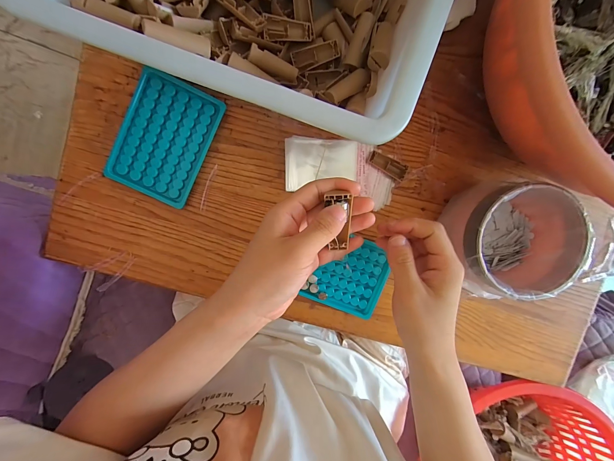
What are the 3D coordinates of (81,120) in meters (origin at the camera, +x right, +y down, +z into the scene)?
(-0.253, -0.123, 0.314)

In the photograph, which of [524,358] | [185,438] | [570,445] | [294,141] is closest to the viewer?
[185,438]

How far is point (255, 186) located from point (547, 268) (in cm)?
34.0

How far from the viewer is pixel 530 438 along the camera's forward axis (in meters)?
0.434

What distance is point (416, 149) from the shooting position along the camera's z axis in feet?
1.119

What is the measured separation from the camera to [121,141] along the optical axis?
31.6 centimetres

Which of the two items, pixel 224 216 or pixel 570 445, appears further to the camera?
pixel 570 445

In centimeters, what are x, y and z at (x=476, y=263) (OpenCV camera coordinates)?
(17.0, 3.3, 28.0)

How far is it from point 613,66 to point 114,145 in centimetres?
49.6

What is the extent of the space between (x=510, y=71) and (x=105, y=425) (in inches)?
17.12

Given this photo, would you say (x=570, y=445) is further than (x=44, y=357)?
Yes

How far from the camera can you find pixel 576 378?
0.478 meters

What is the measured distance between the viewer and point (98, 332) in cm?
44.6

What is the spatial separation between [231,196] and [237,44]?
0.512 feet

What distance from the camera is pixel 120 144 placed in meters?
0.316

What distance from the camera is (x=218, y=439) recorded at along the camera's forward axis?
0.195 m

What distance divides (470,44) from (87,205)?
48.2cm

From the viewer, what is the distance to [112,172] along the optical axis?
12.53 inches

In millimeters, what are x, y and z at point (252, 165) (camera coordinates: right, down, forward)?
(-65, -78, 335)

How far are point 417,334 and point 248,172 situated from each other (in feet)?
0.810

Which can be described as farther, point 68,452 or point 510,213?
point 510,213

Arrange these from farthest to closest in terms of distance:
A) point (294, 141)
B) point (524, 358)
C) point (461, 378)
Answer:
point (524, 358), point (294, 141), point (461, 378)

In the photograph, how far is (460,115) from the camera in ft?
1.105
